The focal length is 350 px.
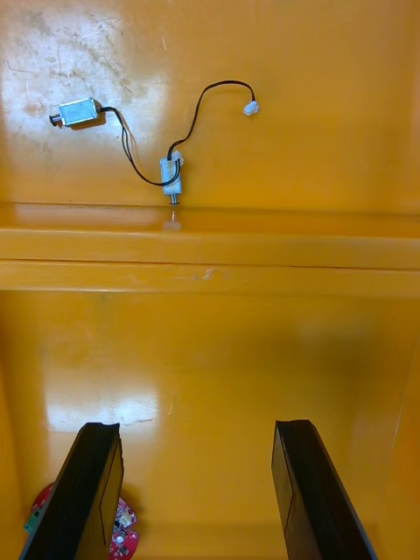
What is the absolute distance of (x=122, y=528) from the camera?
27.2 centimetres

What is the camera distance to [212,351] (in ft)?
0.806

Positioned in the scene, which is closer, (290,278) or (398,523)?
(290,278)

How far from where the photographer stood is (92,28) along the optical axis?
0.625 ft

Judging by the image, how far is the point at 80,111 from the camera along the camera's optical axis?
193 mm

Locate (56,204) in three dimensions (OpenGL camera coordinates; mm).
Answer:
(-92, 43, -218)

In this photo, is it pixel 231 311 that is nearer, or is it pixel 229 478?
pixel 231 311

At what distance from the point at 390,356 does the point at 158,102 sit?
0.766 feet

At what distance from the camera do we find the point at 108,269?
0.535 ft

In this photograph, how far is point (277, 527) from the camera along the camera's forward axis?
0.959ft

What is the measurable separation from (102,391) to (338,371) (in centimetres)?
17.4

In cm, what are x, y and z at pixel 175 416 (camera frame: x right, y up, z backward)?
(-2.0, -11.0, -26.1)

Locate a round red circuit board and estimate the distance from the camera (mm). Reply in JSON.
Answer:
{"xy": [122, 535], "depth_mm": 271}

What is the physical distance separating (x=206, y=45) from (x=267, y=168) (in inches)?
3.03

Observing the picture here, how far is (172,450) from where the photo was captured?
26.9cm

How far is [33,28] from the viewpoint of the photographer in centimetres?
19.0

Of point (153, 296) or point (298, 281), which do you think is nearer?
point (298, 281)

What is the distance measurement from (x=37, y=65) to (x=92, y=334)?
0.559 feet
